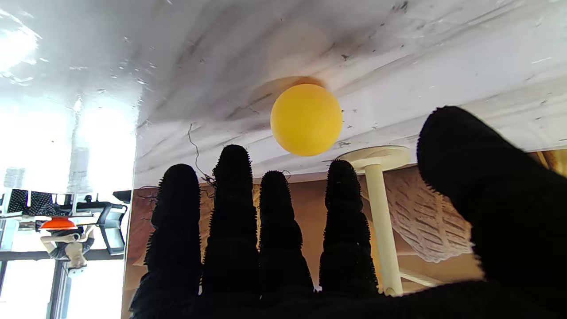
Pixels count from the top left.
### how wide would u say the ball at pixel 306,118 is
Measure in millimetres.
37

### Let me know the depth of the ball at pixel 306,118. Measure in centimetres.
12.0

